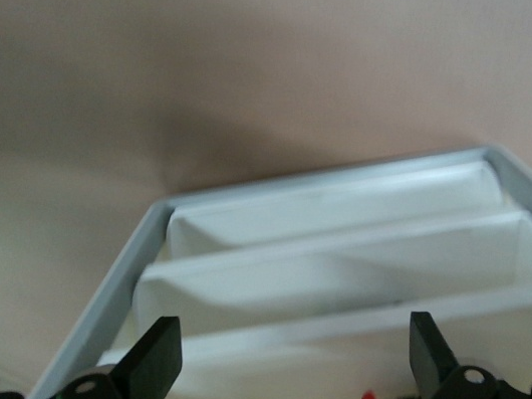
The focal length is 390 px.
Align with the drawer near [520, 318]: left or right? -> I'm going with right.
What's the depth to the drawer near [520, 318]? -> Maybe 183 mm.
